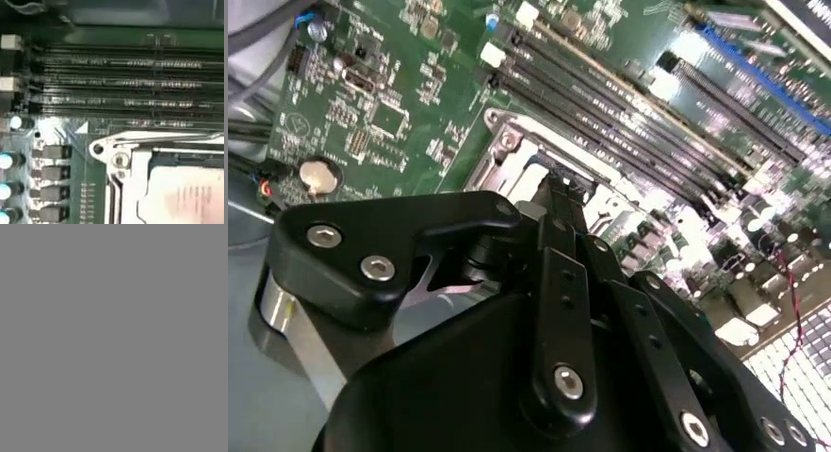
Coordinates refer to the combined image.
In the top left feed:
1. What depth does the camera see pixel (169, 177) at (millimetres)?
203 millimetres
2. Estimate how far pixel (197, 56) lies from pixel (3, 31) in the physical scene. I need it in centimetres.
10.1 centimetres
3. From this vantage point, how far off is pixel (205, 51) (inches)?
8.3 inches
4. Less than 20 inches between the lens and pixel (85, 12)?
yes
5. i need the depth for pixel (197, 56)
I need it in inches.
8.3 inches
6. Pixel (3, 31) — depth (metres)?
0.235 metres
